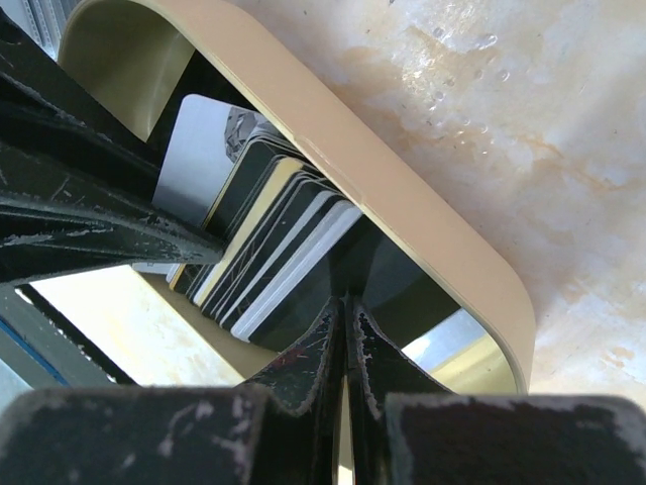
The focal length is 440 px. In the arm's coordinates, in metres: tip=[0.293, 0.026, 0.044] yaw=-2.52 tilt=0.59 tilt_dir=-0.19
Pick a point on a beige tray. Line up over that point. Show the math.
Beige tray: pixel (129, 44)
Where the gripper would land: (380, 264)
Offset right in the picture ≈ -0.086 m
Offset up in the picture ≈ 0.079 m
Picture right, in the arm's axes = (cos(yaw), sin(yaw)) = (cos(-2.52), sin(-2.52)) = (-0.813, -0.582)
Picture up, in the arm's axes = (-sin(yaw), cos(yaw)) = (0.582, -0.813)
Move = offset right · picture right + offset up · picture up = -0.086 · (-0.813, -0.582) + 0.079 · (0.582, -0.813) = (0.116, -0.014) m
Target = tip + move = (0.293, 0.026) + (0.116, -0.014) = (0.409, 0.012) m
Distance to move = √(0.116² + (-0.014)²) = 0.117 m
Lined up before moving (within 0.02 m)? 0.117 ≥ 0.02, so no
